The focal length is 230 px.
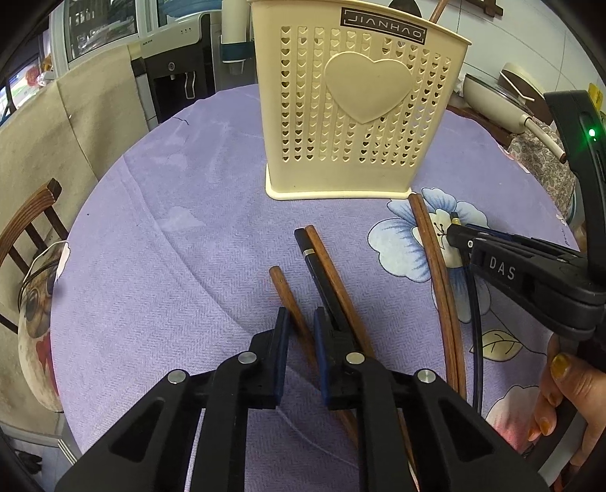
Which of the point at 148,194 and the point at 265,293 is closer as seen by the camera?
the point at 265,293

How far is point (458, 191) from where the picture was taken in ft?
0.679

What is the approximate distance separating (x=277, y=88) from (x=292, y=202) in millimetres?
92

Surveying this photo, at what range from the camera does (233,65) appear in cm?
51.8

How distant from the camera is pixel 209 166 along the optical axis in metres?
0.212

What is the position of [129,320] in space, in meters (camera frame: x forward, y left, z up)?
(0.119, 0.116, -0.044)

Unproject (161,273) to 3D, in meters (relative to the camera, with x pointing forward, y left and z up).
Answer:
(0.141, 0.098, -0.013)

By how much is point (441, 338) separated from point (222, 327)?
13.3 cm

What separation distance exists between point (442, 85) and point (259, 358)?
7.43 inches

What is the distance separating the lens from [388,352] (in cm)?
11.7

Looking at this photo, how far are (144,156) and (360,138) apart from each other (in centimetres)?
26.6

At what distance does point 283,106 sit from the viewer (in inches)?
4.79

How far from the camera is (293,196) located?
7.18 inches

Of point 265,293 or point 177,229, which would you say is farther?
point 177,229

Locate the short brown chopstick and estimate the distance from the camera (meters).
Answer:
[288,295], 0.134 meters

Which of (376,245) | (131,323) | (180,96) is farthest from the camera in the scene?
(180,96)

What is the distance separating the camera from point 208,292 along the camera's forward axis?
13.4 centimetres

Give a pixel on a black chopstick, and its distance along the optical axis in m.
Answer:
[316,273], 0.141 m

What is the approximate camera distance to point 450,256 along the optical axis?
157 mm
